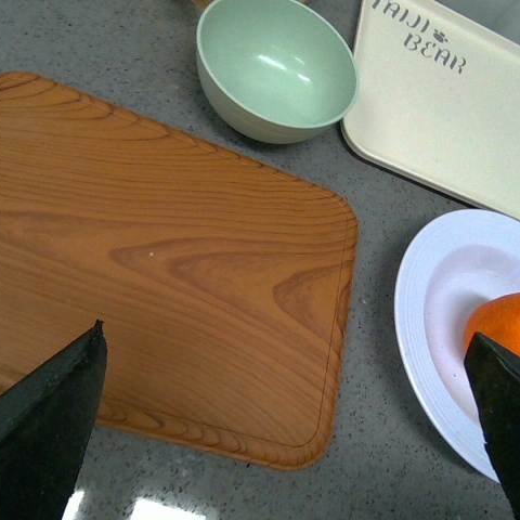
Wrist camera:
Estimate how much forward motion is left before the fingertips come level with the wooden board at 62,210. Looks like 184 millimeters.
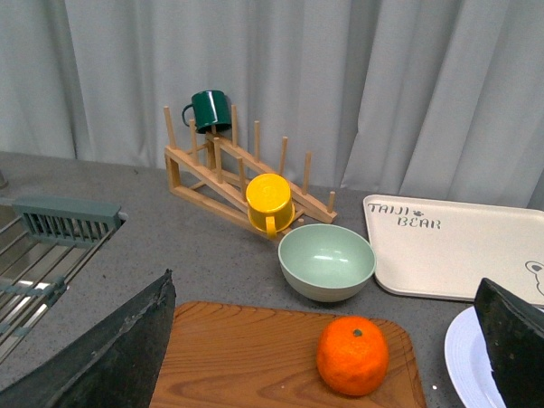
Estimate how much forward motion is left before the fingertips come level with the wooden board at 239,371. Looks like 179 millimeters.
